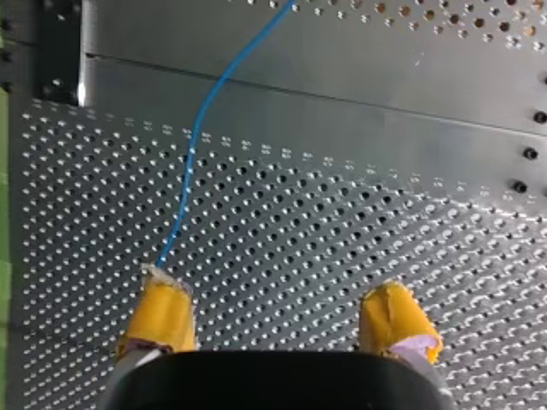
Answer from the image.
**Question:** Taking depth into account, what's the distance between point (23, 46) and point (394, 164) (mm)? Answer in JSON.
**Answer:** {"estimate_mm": 376}

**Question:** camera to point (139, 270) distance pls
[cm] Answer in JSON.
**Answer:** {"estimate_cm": 55.2}

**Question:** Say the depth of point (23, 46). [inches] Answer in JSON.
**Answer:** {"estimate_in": 20.1}

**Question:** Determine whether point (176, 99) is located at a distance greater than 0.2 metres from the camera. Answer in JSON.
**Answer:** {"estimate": true}

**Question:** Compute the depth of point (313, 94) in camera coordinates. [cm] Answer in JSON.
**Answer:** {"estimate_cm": 46.8}

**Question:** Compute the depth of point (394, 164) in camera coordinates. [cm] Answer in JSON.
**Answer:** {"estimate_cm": 46.8}

